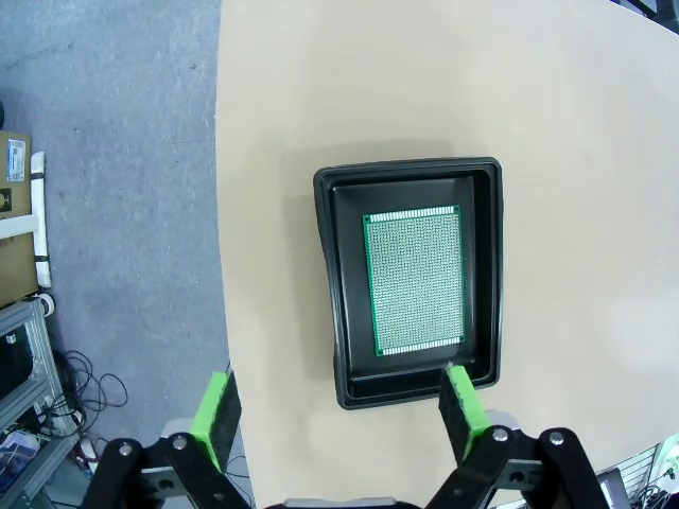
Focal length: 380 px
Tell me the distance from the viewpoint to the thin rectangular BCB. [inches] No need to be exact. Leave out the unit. 12
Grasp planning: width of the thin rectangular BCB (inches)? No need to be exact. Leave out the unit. 3
